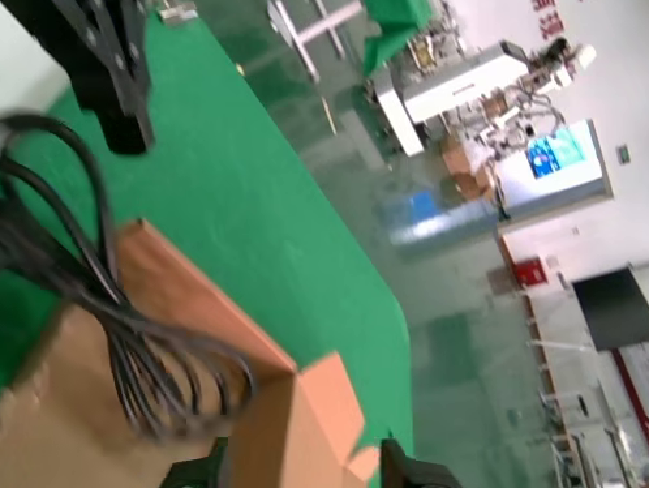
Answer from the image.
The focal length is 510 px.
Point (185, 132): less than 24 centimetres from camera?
no
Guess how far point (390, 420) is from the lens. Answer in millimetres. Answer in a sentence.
Along the camera's viewing axis, point (390, 420) is 801 millimetres out.
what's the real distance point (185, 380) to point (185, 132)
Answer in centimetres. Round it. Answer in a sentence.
The direct distance between point (185, 380) and point (185, 132) works out to 26 centimetres.
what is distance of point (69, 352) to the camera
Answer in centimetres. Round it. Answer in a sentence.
The z-distance from the camera to point (69, 352) is 30 centimetres.
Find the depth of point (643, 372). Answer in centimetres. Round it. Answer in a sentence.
Along the camera's viewing axis, point (643, 372) is 507 centimetres out.
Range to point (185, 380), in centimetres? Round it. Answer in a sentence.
The depth of point (185, 380) is 39 centimetres.
